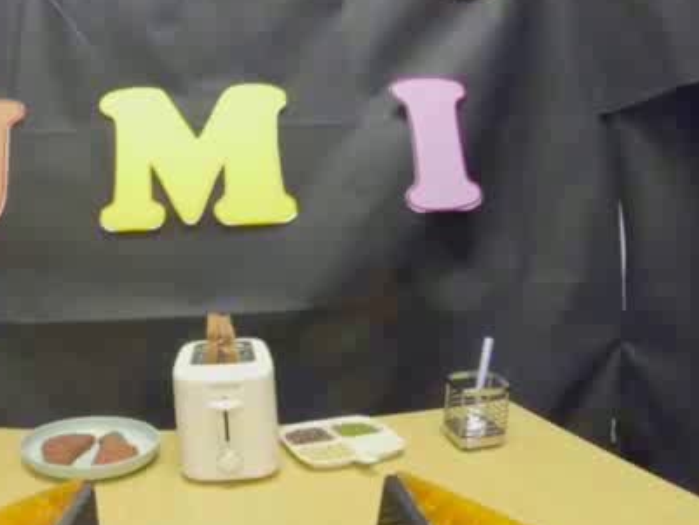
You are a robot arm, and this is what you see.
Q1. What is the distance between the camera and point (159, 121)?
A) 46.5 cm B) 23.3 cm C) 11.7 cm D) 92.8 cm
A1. D) 92.8 cm

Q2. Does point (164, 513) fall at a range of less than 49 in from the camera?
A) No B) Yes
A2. B) Yes

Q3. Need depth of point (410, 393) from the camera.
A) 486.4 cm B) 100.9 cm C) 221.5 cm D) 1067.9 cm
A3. B) 100.9 cm

